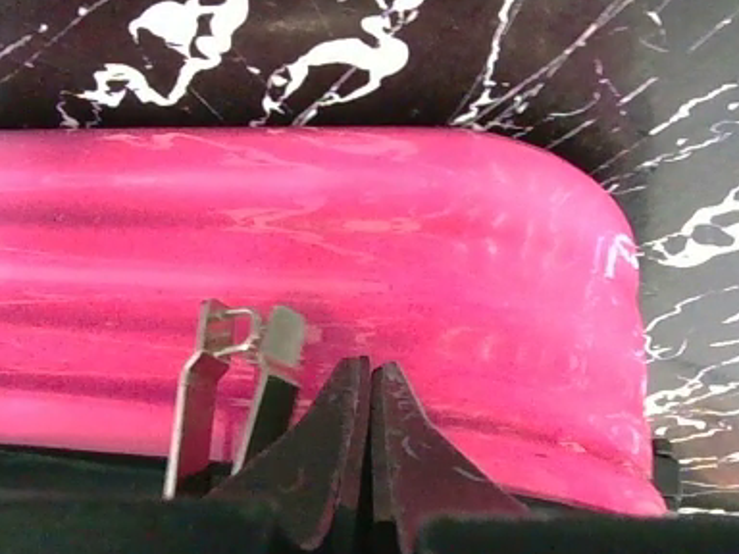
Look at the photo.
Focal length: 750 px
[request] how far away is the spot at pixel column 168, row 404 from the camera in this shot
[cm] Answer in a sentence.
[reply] The z-distance from the camera to the spot at pixel column 168, row 404 is 15.6 cm.
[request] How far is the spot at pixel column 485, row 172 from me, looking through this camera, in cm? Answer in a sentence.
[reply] The range from the camera to the spot at pixel column 485, row 172 is 18.4 cm.
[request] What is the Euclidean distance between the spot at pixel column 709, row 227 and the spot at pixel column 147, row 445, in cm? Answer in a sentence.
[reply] Measured point to point, the spot at pixel column 709, row 227 and the spot at pixel column 147, row 445 are 17.9 cm apart.
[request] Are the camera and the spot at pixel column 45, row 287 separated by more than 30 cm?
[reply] Nope
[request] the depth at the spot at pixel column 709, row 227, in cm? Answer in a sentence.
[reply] The distance from the camera to the spot at pixel column 709, row 227 is 23.4 cm.
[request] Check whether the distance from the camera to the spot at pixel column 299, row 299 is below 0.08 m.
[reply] Nope
